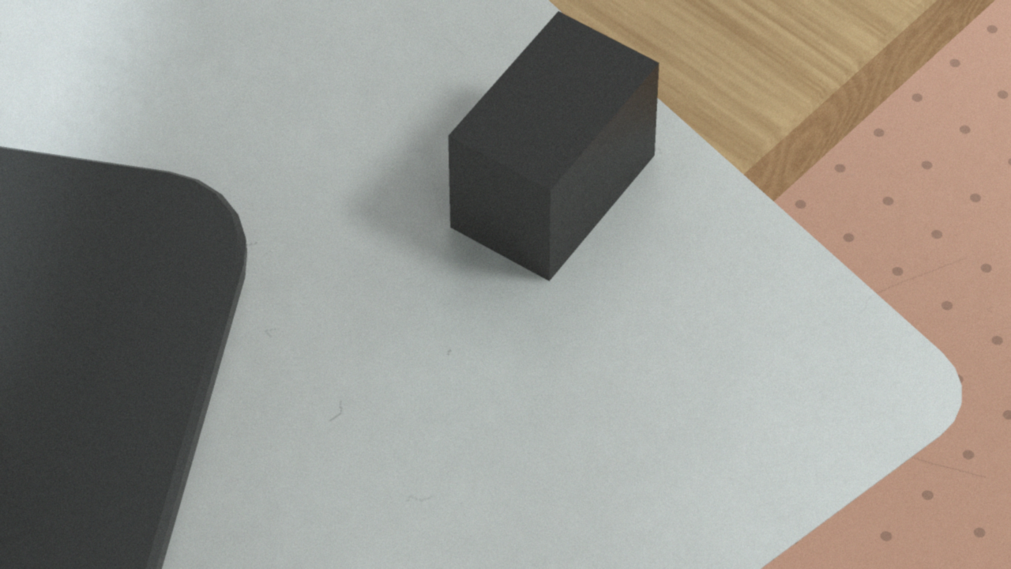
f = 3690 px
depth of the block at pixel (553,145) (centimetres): 92
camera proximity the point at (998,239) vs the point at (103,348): point at (103,348)
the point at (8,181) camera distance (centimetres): 95
